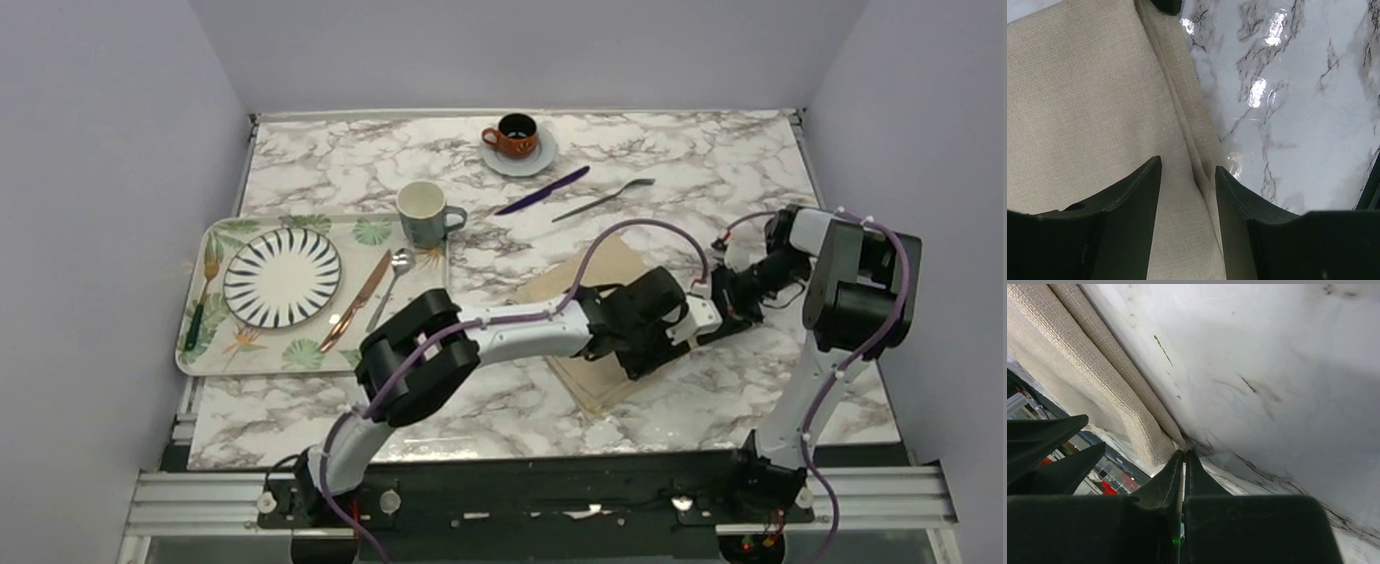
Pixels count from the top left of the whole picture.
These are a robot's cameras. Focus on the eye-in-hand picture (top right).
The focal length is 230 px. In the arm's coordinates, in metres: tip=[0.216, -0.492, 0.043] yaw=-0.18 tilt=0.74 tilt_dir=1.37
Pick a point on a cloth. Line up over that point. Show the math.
Cloth: at (1083, 105)
Going straight down, the gripper lands at: (1185, 164)
Error right in the picture ~ -0.072 m
Error up in the picture ~ 0.043 m
Picture right, in the arm's axes = (cos(yaw), sin(yaw)) = (cos(-0.18), sin(-0.18)) = (0.984, -0.179)
Picture up, in the arm's axes = (-sin(yaw), cos(yaw)) = (0.179, 0.984)
Move = error right * picture right + error up * picture up = -0.072 * (0.984, -0.179) + 0.043 * (0.179, 0.984) = (-0.063, 0.055) m
Goal = tip + move = (0.216, -0.492) + (-0.063, 0.055) = (0.153, -0.437) m
Length of the move = sqrt((-0.063)**2 + 0.055**2) = 0.084 m
Lined up before the move (within 0.02 m)? 0.084 >= 0.02, so no
